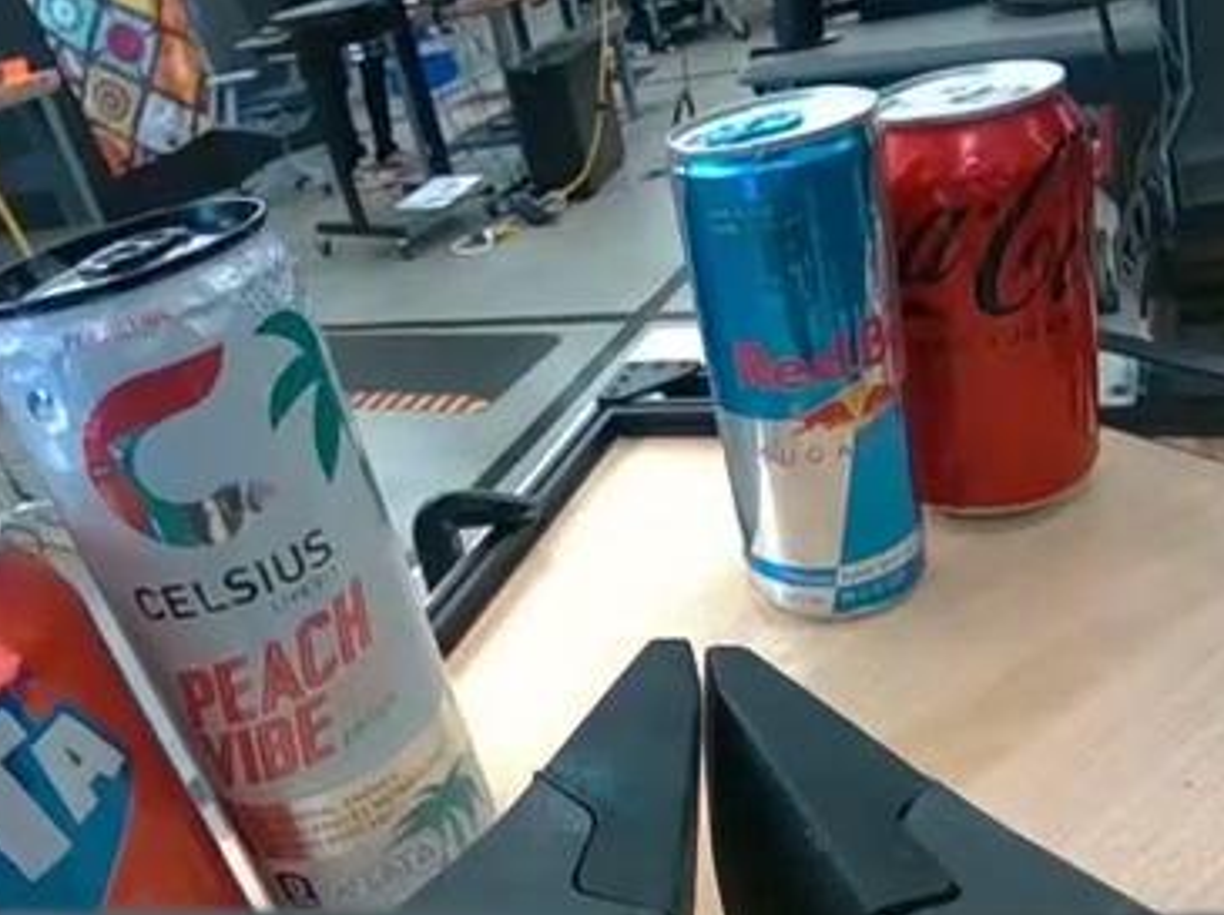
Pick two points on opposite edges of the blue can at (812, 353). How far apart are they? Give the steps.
Physical size ≈ 4.8 cm
Endpoints: (709, 365), (899, 344)
Size in the image = √((899 − 709)² + (365 − 344)²) = 191 px
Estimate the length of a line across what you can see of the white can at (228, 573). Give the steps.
Physical size ≈ 5.2 cm
Endpoints: (120, 617), (385, 511)
Size in the image = √((385 − 120)² + (617 − 511)²) = 285 px
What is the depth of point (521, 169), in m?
4.608
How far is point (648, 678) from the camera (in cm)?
9.6
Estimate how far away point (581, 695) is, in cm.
52.7
